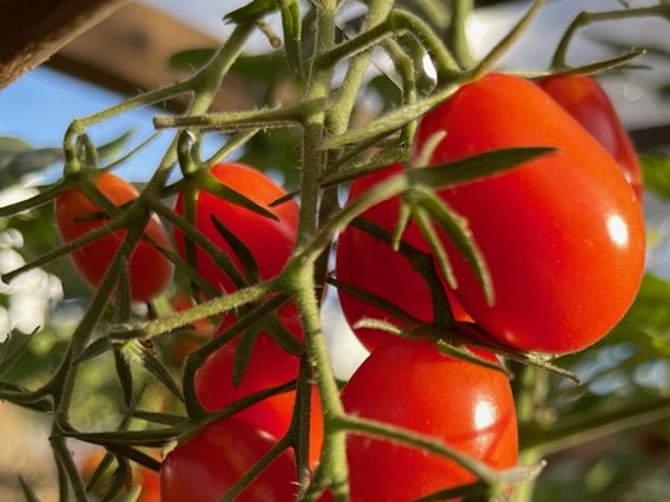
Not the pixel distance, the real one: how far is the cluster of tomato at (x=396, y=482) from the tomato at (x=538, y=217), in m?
0.042
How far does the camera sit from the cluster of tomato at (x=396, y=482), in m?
0.226
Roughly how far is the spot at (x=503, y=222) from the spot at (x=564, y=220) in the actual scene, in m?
0.009
